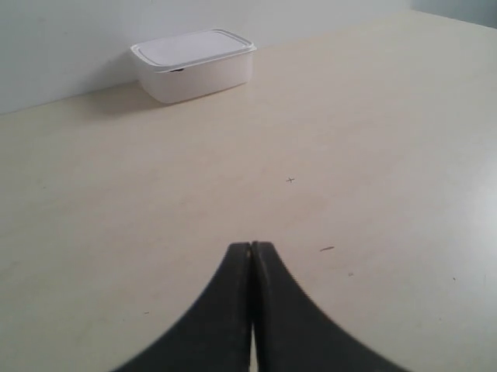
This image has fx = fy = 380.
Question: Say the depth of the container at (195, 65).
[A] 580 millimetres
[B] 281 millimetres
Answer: A

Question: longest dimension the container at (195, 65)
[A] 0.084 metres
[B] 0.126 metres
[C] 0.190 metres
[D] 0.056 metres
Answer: C

